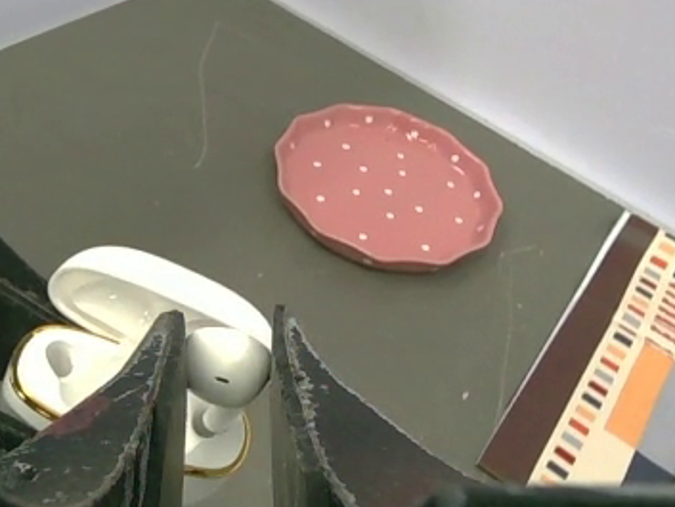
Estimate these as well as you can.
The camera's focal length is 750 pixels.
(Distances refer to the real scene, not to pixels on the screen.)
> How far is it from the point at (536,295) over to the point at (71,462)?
Between the point at (536,295) and the point at (71,462), the distance is 0.573 meters.
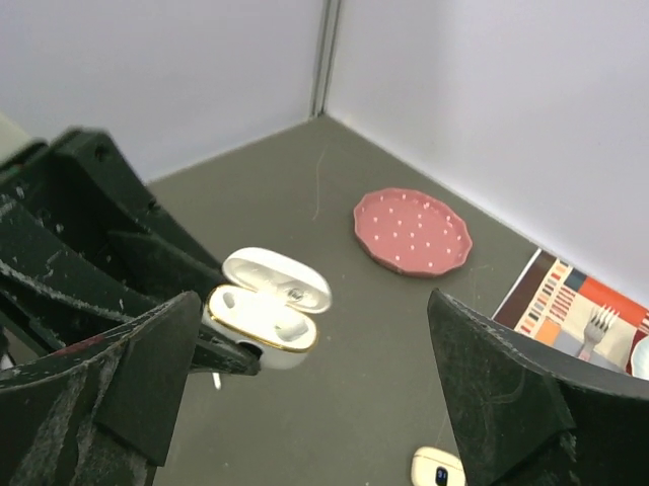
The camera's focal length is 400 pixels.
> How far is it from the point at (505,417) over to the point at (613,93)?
Between the point at (505,417) and the point at (613,93), the distance is 0.644 meters.
